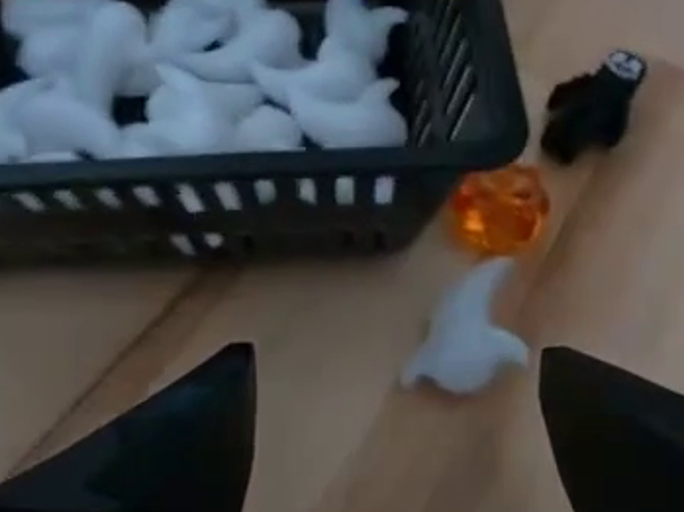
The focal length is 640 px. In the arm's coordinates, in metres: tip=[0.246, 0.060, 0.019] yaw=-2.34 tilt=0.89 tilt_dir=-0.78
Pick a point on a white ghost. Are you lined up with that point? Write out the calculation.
White ghost: at (469, 338)
Going straight down, the gripper lands at: (404, 427)
Gap right in the image: about 0.014 m
Gap up in the image: about 0.017 m
Image right, in the arm's axes = (cos(yaw), sin(yaw)) = (cos(-2.34), sin(-2.34)) = (-0.696, -0.718)
Image up, in the arm's axes = (-sin(yaw), cos(yaw)) = (0.718, -0.696)
Move = gap right * image right + gap up * image up = 0.014 * (-0.696, -0.718) + 0.017 * (0.718, -0.696) = (0.002, -0.022) m
Goal = tip + move = (0.246, 0.060) + (0.002, -0.022) = (0.248, 0.038) m
Distance to move = sqrt(0.002^2 + (-0.022)^2) = 0.022 m
Lined up (within 0.02 m)? 0.022 >= 0.02, so no
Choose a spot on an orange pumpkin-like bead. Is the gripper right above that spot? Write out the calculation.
Orange pumpkin-like bead: at (494, 212)
Going straight down, the gripper lands at: (404, 427)
Gap right in the image: about 0.023 m
Gap up in the image: about 0.048 m
Image right, in the arm's axes = (cos(yaw), sin(yaw)) = (cos(-2.34), sin(-2.34)) = (-0.696, -0.718)
Image up, in the arm's axes = (-sin(yaw), cos(yaw)) = (0.718, -0.696)
Move = gap right * image right + gap up * image up = 0.023 * (-0.696, -0.718) + 0.048 * (0.718, -0.696) = (0.018, -0.050) m
Goal = tip + move = (0.246, 0.060) + (0.018, -0.050) = (0.264, 0.010) m
Distance to move = sqrt(0.018^2 + (-0.050)^2) = 0.053 m
Lined up (within 0.02 m)? 0.053 >= 0.02, so no
